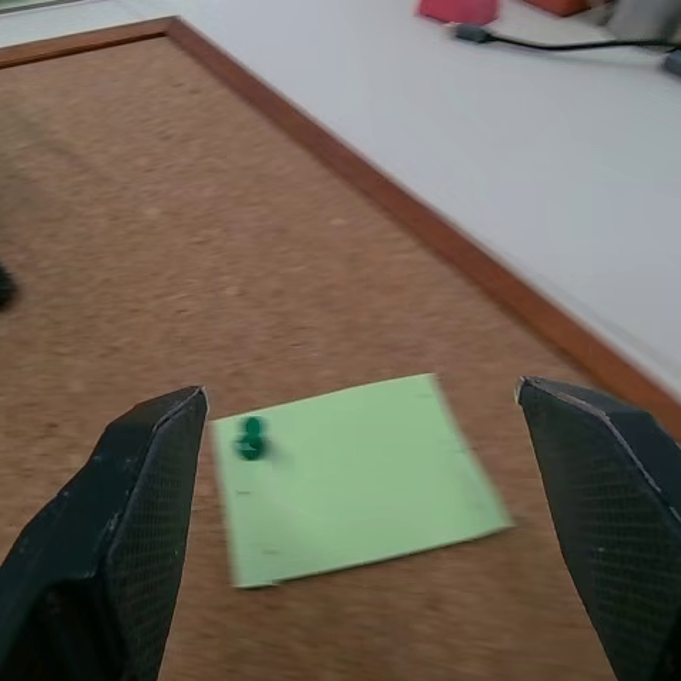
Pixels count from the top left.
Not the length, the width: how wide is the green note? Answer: 5.2 centimetres
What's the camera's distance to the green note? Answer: 15.6 centimetres
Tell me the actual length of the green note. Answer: 7.3 centimetres
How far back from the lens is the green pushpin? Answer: 15.5 centimetres
